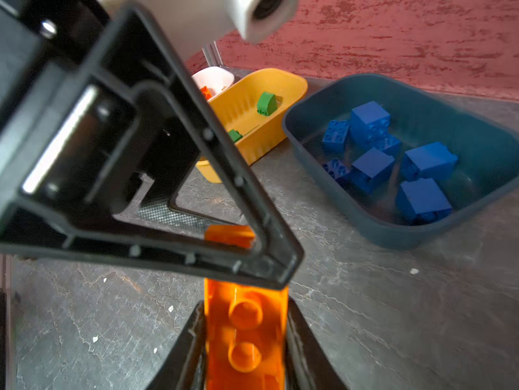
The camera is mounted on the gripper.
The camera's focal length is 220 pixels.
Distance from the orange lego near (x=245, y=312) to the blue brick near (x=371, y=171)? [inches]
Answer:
10.2
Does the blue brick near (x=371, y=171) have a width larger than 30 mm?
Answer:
yes
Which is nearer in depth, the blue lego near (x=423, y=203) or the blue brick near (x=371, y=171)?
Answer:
blue lego
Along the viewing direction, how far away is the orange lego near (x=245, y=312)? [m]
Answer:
0.075
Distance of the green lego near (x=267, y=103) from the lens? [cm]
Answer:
44.7
